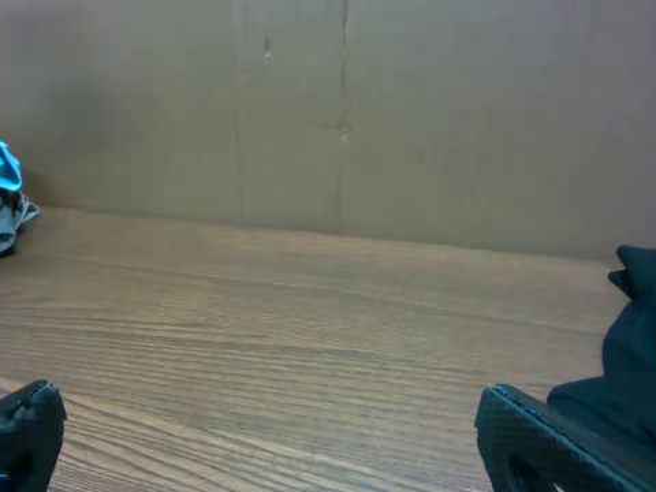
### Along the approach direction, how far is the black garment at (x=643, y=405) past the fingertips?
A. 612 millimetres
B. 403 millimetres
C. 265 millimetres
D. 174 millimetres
D.

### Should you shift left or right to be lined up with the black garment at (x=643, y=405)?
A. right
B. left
A.

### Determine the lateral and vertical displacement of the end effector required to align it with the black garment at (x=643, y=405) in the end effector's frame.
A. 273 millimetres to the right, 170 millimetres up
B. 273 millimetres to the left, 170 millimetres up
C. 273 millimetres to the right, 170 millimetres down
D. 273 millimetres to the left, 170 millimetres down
C.

